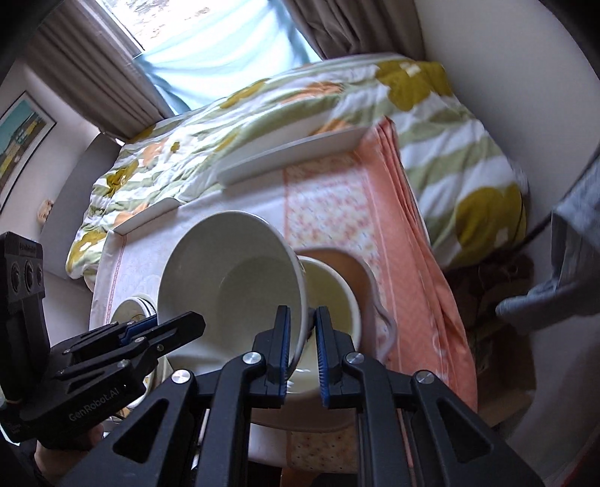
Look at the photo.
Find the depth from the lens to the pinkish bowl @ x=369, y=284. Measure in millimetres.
160 millimetres.
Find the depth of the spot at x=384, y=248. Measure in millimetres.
230 millimetres.
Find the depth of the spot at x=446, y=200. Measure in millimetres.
389 millimetres.
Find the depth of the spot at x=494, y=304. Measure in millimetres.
520 millimetres.
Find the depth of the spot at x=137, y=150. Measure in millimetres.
1114 millimetres.
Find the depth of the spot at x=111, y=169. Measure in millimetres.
1062 millimetres.
